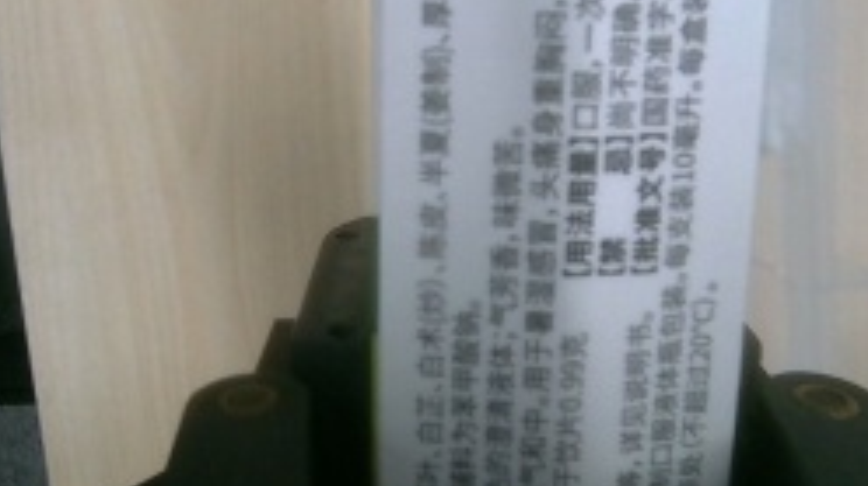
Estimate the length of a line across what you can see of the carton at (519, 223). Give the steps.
Physical size ~ 3.2 cm
Edges: (383, 223), (750, 223)
Size in pixels = 750 - 383 = 367 px
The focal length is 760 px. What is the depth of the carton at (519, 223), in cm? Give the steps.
Distance = focal length * physical size / size in pixels = 760 * 3.2 / 367 = 6.6 cm
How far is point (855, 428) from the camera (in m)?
0.07
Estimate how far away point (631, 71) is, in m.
0.06
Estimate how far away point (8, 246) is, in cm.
33.6
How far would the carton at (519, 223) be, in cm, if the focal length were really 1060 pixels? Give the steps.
Distance = focal length * physical size / size in pixels = 1060 * 3.2 / 367 = 9.2 cm
